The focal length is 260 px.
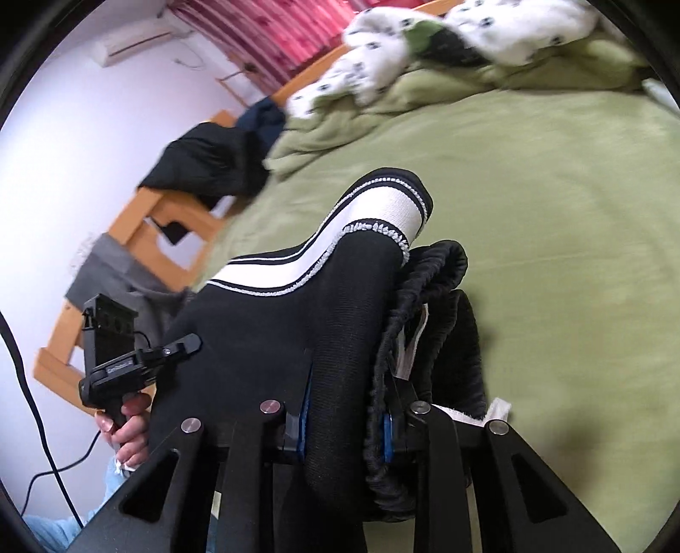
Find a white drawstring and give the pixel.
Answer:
[412, 343]

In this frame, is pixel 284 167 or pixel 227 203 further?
pixel 227 203

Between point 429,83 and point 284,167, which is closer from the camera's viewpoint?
point 429,83

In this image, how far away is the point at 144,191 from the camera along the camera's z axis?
0.675 m

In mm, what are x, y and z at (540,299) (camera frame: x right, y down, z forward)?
(161, 7, 173)

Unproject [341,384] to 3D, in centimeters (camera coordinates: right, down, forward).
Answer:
(-0.1, 3.0, 8.1)

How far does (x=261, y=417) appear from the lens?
0.233ft

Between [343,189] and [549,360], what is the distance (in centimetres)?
46.0

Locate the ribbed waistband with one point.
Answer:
[430,280]

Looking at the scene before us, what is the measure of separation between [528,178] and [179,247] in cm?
102.9

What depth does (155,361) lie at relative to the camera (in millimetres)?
209

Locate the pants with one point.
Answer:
[263,323]

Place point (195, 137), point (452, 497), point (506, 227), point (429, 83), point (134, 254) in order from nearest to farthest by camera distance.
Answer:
1. point (452, 497)
2. point (506, 227)
3. point (429, 83)
4. point (134, 254)
5. point (195, 137)

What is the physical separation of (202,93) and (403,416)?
243.0 cm

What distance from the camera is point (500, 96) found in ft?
1.168

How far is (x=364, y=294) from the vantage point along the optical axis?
9.3cm

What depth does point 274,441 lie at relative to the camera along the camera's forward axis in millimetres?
66

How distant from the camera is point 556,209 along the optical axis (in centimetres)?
19.6

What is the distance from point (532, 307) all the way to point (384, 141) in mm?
499

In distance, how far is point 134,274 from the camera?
600 mm
